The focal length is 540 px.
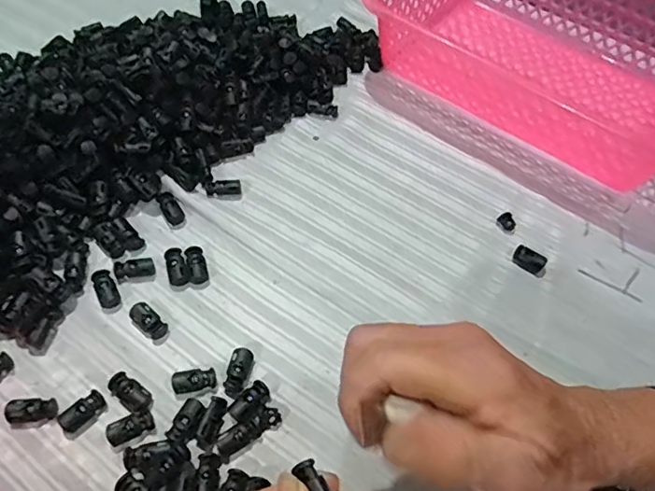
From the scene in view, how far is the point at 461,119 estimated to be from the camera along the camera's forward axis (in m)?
0.478

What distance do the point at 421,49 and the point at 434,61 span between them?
0.59 inches

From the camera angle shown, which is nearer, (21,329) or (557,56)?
(21,329)

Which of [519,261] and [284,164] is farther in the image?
[284,164]

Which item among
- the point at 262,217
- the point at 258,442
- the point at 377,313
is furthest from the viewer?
the point at 262,217

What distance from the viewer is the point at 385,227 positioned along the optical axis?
41.2 cm

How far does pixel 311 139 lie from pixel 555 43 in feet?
0.872

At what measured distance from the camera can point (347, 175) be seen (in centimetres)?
44.0

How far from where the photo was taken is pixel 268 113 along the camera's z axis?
1.503 ft

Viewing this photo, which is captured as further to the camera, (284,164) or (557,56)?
(557,56)

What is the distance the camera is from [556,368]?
1.156ft

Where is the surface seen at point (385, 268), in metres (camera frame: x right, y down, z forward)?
(0.042, 0.017, 0.390)

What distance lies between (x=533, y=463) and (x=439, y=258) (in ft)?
0.722

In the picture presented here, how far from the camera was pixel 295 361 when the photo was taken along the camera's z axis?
357 mm

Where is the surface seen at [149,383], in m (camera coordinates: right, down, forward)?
(-0.113, 0.087, 0.341)

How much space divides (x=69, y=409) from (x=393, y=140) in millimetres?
316

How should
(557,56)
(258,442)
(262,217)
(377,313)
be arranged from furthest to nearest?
(557,56) → (262,217) → (377,313) → (258,442)

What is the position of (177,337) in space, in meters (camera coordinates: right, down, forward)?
(-0.100, 0.061, 0.359)

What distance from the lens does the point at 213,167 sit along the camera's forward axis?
43.1cm

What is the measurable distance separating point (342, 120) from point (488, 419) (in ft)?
1.096

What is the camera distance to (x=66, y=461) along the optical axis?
31.3 cm

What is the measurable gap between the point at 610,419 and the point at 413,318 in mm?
158

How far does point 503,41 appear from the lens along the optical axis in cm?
52.6
